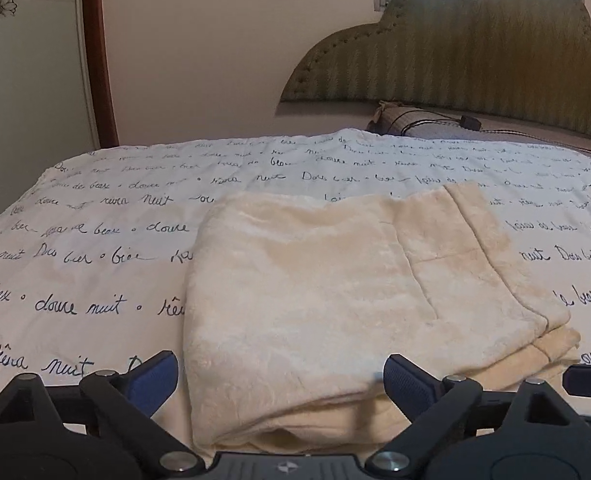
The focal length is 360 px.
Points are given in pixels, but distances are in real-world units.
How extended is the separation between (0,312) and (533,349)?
412mm

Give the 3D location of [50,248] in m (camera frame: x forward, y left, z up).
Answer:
(0.320, 0.258, -0.004)

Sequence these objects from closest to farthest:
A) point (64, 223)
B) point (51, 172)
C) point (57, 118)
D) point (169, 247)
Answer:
point (169, 247), point (64, 223), point (51, 172), point (57, 118)

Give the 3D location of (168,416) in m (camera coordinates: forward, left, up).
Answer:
(0.177, 0.071, -0.098)

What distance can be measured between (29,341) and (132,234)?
0.159 meters

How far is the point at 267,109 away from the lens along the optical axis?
54.20 inches

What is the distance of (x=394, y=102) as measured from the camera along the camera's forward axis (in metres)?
1.326

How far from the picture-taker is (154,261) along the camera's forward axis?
0.305m

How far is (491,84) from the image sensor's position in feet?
4.147

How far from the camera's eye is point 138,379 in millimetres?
101

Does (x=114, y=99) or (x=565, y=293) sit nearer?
(x=565, y=293)

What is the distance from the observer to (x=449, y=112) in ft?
4.393

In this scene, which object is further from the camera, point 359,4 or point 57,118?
point 359,4

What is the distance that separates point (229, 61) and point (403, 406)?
141.9 centimetres

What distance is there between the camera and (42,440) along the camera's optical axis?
0.051m

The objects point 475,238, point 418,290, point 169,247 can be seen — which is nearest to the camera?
point 418,290

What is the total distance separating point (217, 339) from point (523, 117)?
1678 mm

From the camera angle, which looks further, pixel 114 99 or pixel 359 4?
pixel 114 99

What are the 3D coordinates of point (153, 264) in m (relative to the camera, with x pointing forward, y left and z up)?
(0.299, 0.124, -0.020)

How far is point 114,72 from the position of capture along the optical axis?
1.257m

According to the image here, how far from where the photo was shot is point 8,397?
63 mm

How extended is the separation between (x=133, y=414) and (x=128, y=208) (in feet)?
1.246

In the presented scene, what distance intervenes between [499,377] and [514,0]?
5.364ft
